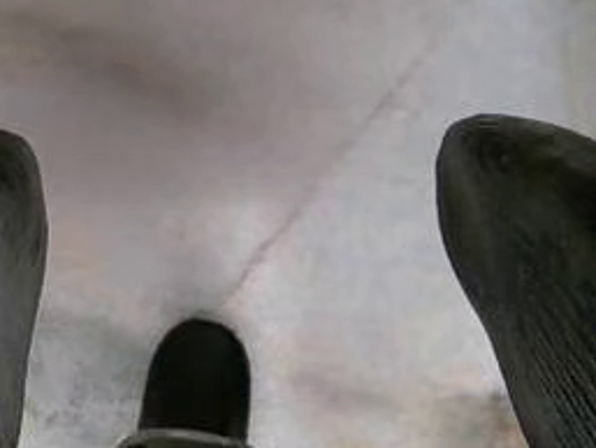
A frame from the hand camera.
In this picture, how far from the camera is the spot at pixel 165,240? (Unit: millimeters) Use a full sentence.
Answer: The z-distance from the camera to the spot at pixel 165,240 is 649 mm.
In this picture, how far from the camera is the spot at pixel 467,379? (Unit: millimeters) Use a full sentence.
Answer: The z-distance from the camera to the spot at pixel 467,379 is 670 mm.
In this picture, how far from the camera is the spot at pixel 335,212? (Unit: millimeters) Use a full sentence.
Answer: The z-distance from the camera to the spot at pixel 335,212 is 662 mm.
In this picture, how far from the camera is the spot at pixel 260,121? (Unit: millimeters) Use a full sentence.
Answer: The z-distance from the camera to the spot at pixel 260,121 is 659 mm.
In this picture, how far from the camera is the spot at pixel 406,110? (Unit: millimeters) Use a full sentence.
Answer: The z-distance from the camera to the spot at pixel 406,110 is 671 mm.
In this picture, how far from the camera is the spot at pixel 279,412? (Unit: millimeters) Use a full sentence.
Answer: The z-distance from the camera to the spot at pixel 279,412 is 656 mm.
